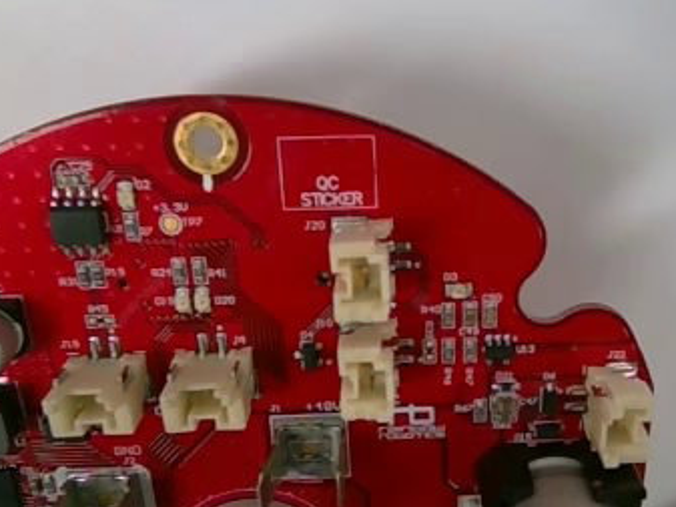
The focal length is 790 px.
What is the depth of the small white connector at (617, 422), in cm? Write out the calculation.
Real size ≈ 1.2 cm
Edges: (616, 466), (620, 370)
Size in the image = √((620 − 616)² + (466 − 370)²) = 96 px
Distance = focal length × real size ÷ size in the image = 790 × 1.2 ÷ 96 = 9.9 cm
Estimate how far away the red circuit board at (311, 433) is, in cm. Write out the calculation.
Real size ≈ 6.8 cm
Edges: (21, 433), (580, 433)
Size in the image = 580 − 21 = 559 px
Distance = focal length × real size ÷ size in the image = 790 × 6.8 ÷ 559 = 9.6 cm
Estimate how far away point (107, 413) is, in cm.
8.7
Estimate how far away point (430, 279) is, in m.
0.09
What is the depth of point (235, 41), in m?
0.10
